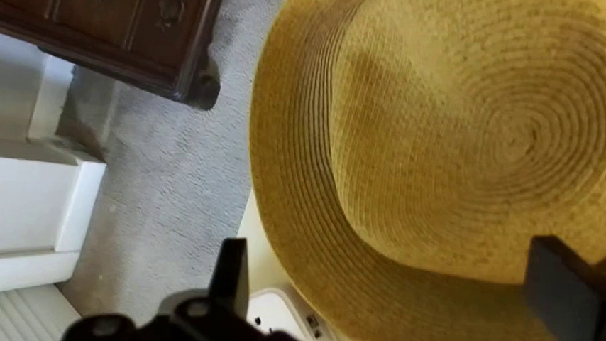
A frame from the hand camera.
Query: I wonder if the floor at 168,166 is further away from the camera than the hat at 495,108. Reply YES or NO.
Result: YES
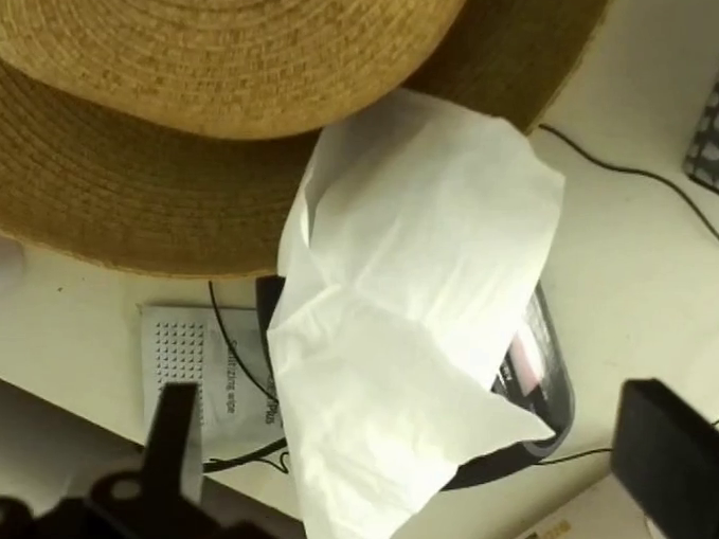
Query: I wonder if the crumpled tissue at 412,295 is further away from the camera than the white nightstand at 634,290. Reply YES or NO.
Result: NO
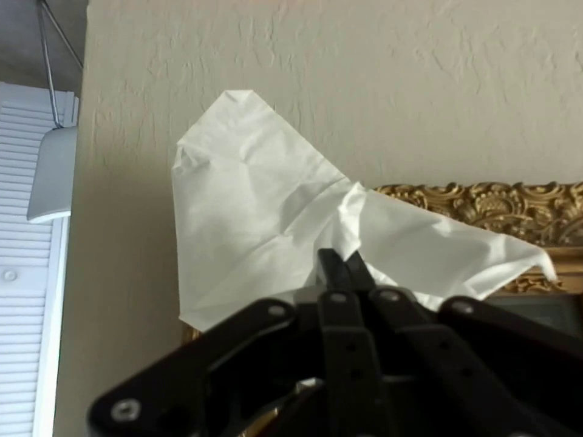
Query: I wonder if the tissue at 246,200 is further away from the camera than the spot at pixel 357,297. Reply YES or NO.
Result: YES
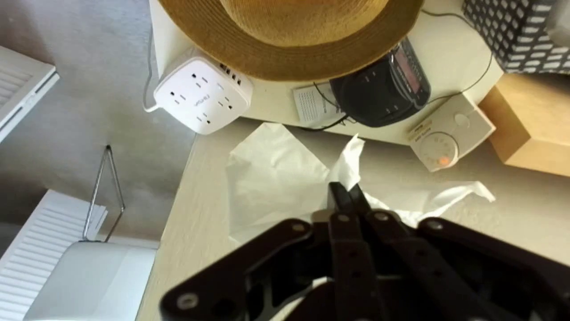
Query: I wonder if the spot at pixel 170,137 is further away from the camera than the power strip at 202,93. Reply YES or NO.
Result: YES
